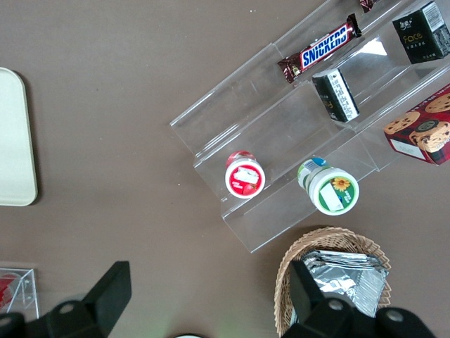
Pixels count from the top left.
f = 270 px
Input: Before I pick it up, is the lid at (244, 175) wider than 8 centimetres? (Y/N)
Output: N.
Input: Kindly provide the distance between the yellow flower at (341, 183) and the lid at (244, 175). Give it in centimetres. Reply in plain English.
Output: The actual distance between the yellow flower at (341, 183) and the lid at (244, 175) is close to 12.3 centimetres.
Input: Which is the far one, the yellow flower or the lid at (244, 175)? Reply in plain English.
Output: As for the yellow flower and the lid at (244, 175), the farther away is the lid.
